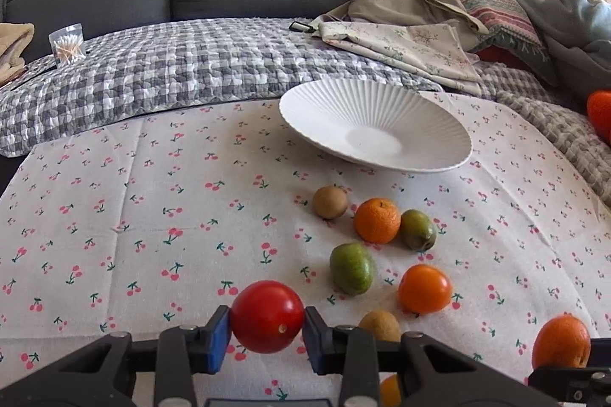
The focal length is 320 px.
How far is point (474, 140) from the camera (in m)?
0.360
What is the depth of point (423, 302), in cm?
18.5
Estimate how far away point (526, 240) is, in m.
0.236
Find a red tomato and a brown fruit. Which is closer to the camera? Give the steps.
Red tomato: pixel (267, 316), depth ≈ 13.2 cm
Brown fruit: pixel (380, 326), depth ≈ 16.7 cm
Depths: 13.2 < 16.7
Closer: red tomato
